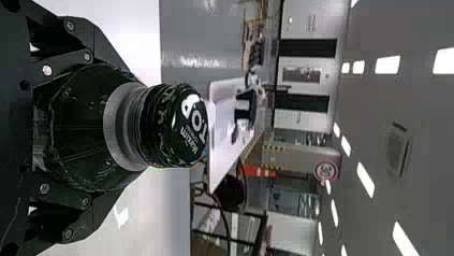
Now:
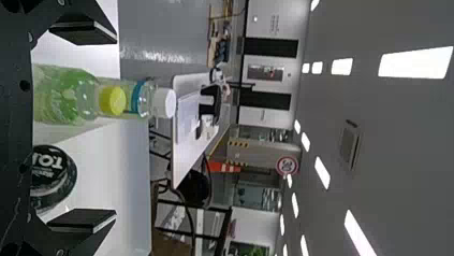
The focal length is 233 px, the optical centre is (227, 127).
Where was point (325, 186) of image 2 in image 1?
[369, 193]
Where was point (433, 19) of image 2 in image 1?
out of view
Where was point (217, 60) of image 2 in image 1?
[252, 64]
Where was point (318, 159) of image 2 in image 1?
[360, 165]
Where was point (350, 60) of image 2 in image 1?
[397, 58]
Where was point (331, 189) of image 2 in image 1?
[375, 197]
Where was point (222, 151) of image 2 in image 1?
[257, 155]
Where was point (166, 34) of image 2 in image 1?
[202, 41]
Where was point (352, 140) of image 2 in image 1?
[401, 145]
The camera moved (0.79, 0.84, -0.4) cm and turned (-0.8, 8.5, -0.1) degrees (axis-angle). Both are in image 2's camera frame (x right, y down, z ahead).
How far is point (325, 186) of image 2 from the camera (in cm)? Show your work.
Match in image 1: (369, 193)
Lens distortion: small
Without the rotation = (369, 193) rotated by (0.8, -8.5, 0.1) degrees = (325, 185)
Shift in y = 185 - 186 = -1 px, too small to triangulate
Depth by eye ≈ 493.0 cm
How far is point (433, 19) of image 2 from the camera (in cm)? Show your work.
Match in image 1: out of view, so can't triangulate
Depth by eye ≈ 242.4 cm
